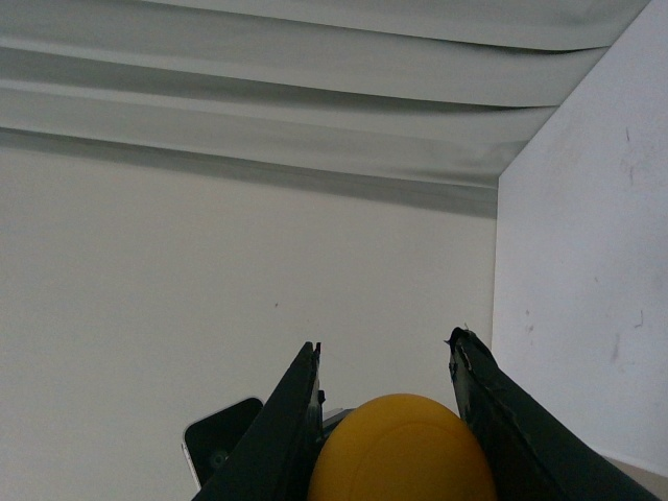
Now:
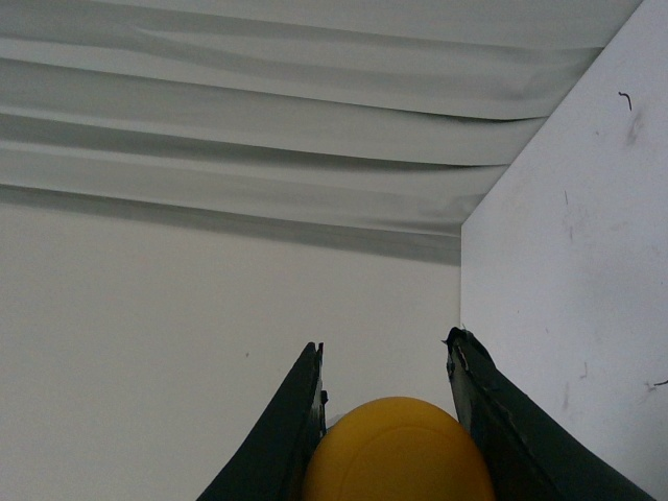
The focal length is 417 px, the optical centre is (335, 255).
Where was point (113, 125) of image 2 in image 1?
[139, 62]
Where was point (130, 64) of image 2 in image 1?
out of view
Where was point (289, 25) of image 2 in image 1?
out of view
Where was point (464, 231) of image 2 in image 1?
[502, 182]
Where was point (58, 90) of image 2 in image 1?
[82, 21]
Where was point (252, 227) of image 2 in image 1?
[280, 176]
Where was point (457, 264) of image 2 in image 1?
[493, 217]
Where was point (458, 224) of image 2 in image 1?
[496, 175]
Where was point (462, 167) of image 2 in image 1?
[507, 108]
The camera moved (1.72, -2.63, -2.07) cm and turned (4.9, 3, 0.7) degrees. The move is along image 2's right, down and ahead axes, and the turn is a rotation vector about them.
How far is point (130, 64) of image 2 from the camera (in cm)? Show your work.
In image 1: out of view, so can't triangulate
Depth ≈ 48.4 cm
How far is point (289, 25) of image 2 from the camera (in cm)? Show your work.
In image 1: out of view, so can't triangulate
Depth ≈ 42.0 cm
